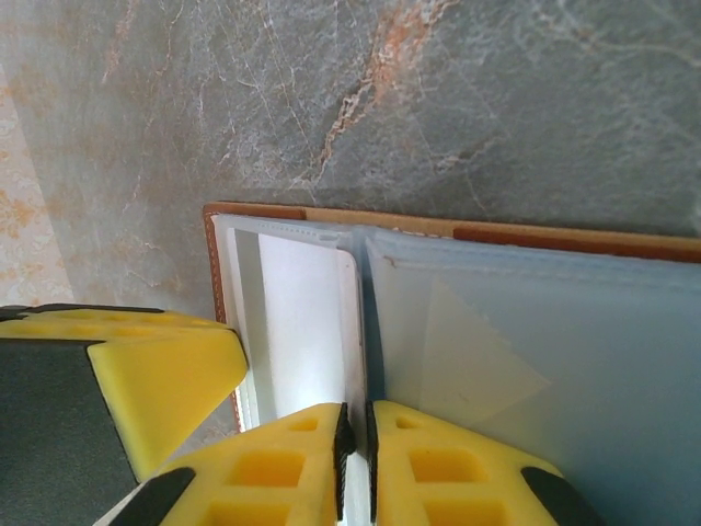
For this image, determine the depth of the spot at pixel (290, 230). [millimeters]
104mm
For this image, determine the depth of the spot at pixel (514, 379). [millimeters]
67mm
For this image, determine the depth of the spot at pixel (153, 354). [millimeters]
107mm
For this image, determine the depth of the spot at pixel (102, 476). [millimeters]
100mm
